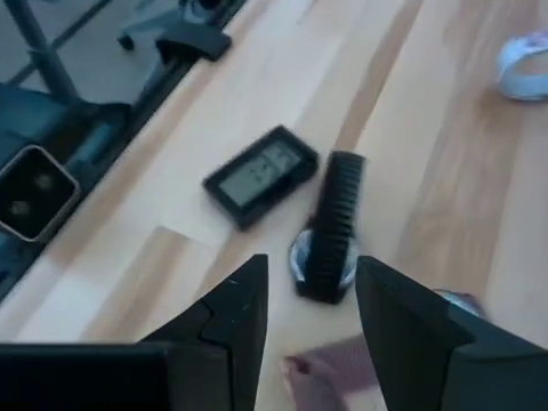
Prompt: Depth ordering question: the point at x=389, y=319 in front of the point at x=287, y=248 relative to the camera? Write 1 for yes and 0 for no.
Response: 1

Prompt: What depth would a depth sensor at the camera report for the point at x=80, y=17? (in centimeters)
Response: 172.7 cm

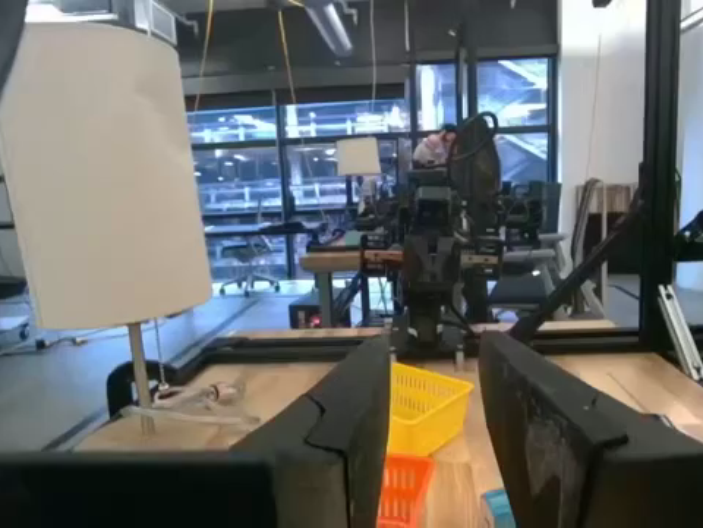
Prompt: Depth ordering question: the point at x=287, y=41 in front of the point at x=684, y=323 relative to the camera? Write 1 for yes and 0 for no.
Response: 0

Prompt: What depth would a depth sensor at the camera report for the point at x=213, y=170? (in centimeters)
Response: 468.7 cm

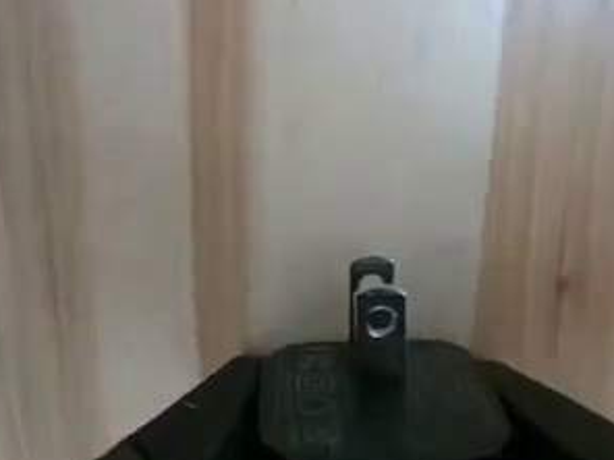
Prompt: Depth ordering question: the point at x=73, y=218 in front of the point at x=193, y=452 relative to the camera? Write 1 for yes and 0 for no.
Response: 0

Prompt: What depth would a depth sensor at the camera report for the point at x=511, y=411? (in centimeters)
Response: 8.4 cm

